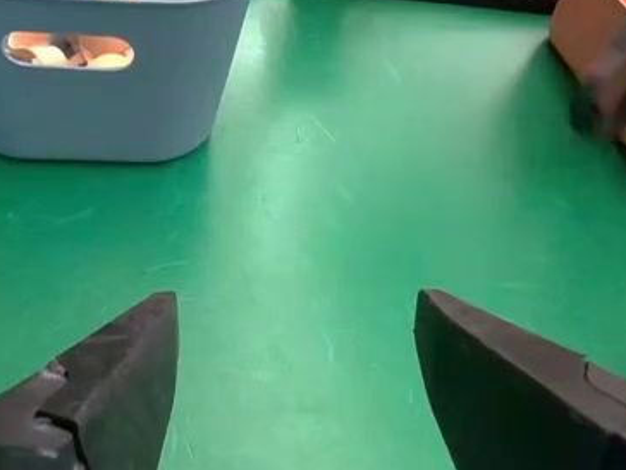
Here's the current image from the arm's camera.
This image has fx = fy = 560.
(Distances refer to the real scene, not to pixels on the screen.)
1. What's the straight distance from the spot at pixel <513, 38> over to the spot at pixel <410, 343>?
Roughly 35.3 centimetres
2. the depth at the spot at pixel <336, 429>?
Roughly 26.2 centimetres
3. For this image, determine the depth of the spot at pixel <215, 78>.
Roughly 30.4 centimetres
4. Tell me the distance between the spot at pixel <336, 429> and the spot at pixel <561, 260>.
Roughly 18.7 centimetres
